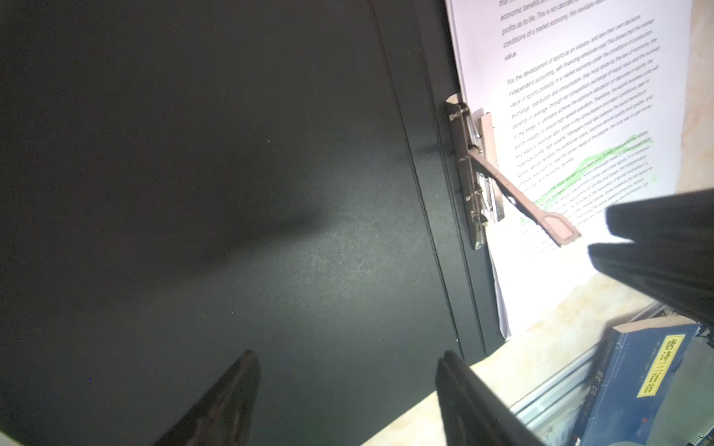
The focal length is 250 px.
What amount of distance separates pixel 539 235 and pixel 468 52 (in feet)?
0.474

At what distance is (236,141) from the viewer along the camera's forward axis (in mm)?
115

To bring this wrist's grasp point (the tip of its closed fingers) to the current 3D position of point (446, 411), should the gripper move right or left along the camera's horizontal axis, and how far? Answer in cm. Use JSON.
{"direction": "right", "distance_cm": 3.5}

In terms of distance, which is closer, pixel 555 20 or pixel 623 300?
pixel 555 20

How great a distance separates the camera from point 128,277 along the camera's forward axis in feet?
0.378

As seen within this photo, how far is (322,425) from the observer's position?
180mm

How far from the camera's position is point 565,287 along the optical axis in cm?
23.4

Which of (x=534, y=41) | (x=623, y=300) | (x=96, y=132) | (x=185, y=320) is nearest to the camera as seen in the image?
(x=96, y=132)

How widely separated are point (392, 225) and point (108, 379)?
166mm

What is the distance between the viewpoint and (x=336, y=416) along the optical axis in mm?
182

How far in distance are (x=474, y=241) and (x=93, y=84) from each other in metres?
0.215

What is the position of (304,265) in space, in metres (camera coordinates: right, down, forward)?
(-0.025, 0.023, 0.143)

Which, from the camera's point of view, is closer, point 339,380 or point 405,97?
point 405,97

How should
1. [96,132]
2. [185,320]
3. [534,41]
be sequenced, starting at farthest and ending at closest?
[534,41] → [185,320] → [96,132]

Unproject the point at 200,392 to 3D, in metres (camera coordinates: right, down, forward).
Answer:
(-0.083, 0.090, 0.142)

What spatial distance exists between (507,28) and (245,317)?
214 millimetres

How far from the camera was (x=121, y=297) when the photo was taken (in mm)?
117

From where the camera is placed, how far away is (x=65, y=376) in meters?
0.117

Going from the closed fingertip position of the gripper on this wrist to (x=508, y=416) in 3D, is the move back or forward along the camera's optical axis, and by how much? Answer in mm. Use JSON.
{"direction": "back", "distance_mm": 31}

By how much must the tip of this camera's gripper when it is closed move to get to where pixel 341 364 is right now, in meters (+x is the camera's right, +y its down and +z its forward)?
(-0.003, 0.040, 0.077)

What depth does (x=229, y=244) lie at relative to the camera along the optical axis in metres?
0.126

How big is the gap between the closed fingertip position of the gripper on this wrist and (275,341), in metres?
0.071

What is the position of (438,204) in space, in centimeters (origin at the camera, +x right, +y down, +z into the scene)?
(6.0, -1.1, 16.3)

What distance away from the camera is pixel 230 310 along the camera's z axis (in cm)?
13.6

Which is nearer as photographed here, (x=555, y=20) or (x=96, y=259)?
(x=96, y=259)

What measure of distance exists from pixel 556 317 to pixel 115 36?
1.205 feet

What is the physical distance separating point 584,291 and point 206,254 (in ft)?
1.118
